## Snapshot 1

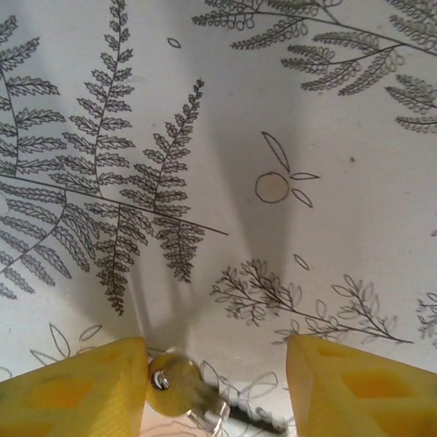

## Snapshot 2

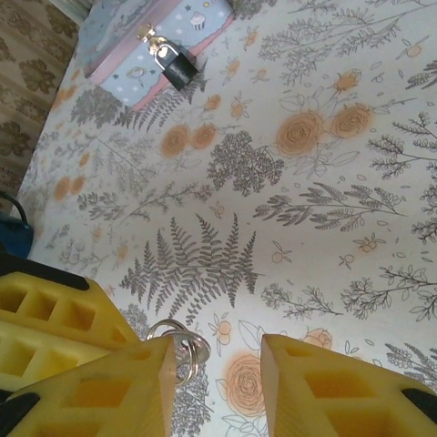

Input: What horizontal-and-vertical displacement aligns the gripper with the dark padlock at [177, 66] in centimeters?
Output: Left: 3.9 cm, up: 5.8 cm.
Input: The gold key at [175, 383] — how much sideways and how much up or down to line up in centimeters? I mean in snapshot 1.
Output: Left: 1.2 cm, down: 1.0 cm.
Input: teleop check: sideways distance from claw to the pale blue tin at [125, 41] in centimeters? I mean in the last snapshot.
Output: Left: 9.4 cm.
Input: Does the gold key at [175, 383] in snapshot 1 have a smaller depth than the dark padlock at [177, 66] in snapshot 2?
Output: Yes.
